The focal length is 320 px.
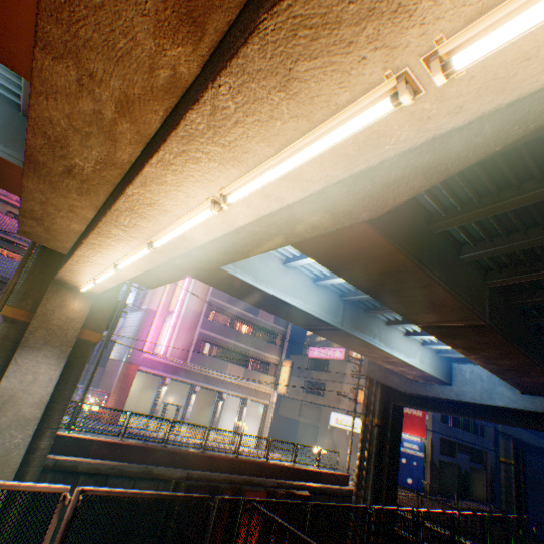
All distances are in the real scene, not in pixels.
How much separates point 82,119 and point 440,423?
40.2 metres

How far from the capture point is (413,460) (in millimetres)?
31763

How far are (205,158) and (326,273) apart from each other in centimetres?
977

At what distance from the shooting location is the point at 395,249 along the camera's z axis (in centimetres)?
707

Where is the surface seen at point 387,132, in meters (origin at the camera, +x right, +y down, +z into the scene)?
(0.91, -1.11, 2.63)

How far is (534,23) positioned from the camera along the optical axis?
170 cm

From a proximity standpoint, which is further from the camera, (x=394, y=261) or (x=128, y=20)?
(x=394, y=261)

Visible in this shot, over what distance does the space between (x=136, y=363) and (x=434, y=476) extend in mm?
30073

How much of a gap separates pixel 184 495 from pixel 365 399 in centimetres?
2012

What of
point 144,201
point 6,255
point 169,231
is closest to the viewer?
point 144,201

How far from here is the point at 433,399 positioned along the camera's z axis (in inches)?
832

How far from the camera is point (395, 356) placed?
1630 cm

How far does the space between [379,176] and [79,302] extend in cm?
1141

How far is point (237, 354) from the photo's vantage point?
32836 millimetres

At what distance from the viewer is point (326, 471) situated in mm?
21937

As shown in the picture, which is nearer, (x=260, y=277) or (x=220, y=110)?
(x=220, y=110)

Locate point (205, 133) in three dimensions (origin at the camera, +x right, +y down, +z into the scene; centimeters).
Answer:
(-64, -132, 304)

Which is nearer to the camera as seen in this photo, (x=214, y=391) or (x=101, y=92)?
(x=101, y=92)

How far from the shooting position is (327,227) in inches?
207

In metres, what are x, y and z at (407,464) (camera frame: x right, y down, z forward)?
(12.97, 18.60, 31.66)

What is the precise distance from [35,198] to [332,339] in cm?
1330

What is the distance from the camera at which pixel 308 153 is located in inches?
112

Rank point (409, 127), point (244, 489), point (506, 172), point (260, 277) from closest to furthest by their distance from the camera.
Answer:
point (409, 127)
point (506, 172)
point (260, 277)
point (244, 489)
